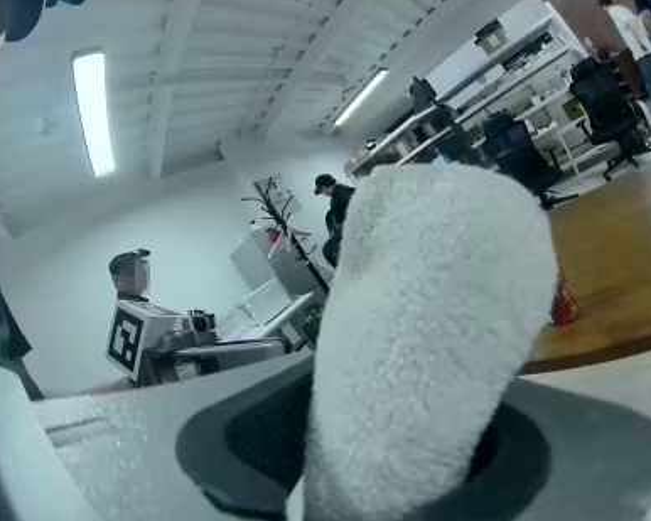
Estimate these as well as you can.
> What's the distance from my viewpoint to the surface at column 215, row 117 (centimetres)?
Estimated at 249.5 cm.
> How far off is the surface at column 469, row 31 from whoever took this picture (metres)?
It's about 2.323 m away.
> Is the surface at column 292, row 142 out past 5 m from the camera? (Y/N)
N
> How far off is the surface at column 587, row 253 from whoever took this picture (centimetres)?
Estimated at 34.9 cm.
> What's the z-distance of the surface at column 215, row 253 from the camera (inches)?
Approximately 103.1 in.
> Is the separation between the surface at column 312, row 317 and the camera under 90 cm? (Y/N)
N
